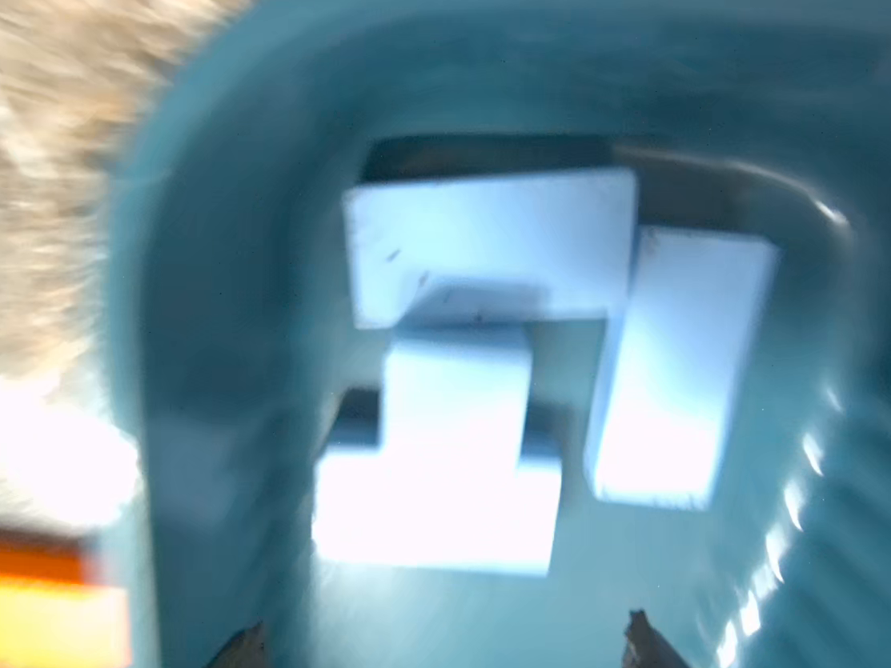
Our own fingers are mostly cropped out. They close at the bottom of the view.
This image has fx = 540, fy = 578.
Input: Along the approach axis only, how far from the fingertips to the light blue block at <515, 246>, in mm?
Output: Roughly 51 mm.
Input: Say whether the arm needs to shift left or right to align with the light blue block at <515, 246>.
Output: Easy: right.
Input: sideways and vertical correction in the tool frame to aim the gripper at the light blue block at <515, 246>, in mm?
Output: Move the gripper 16 mm right and 54 mm up.
